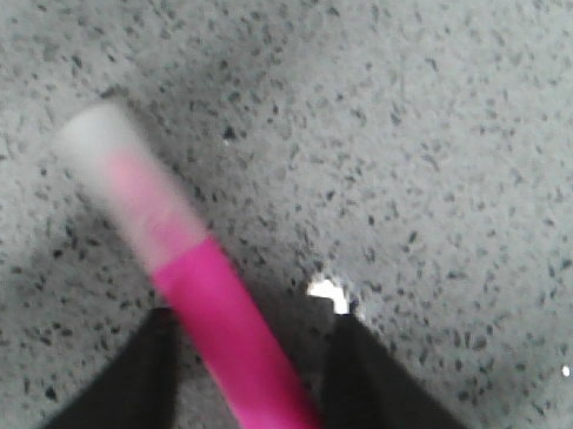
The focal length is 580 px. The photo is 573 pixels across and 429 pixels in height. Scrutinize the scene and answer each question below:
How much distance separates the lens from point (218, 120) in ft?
0.411

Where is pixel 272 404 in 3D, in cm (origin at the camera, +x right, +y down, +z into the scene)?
(-0.3, 3.7, 11.4)

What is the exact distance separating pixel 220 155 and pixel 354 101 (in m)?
0.032

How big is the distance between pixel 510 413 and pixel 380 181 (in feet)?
0.194

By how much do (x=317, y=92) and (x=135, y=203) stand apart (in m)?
0.047

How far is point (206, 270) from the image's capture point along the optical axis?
11.6 centimetres

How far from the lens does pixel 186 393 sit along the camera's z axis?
0.410 ft

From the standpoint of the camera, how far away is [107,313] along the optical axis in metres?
0.123

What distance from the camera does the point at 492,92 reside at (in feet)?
0.440

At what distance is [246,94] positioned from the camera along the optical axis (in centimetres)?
12.6

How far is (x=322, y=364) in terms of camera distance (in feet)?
0.424

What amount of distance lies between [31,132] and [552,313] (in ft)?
0.398

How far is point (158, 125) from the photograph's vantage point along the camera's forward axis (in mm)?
124

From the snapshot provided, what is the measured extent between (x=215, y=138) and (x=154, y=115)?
0.014 m

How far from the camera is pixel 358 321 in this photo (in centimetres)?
11.2

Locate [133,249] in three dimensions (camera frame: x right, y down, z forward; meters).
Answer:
(-0.033, 0.008, 0.123)

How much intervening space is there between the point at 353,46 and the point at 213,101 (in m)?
0.034

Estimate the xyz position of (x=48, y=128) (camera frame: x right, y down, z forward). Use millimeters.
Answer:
(-50, -18, 120)
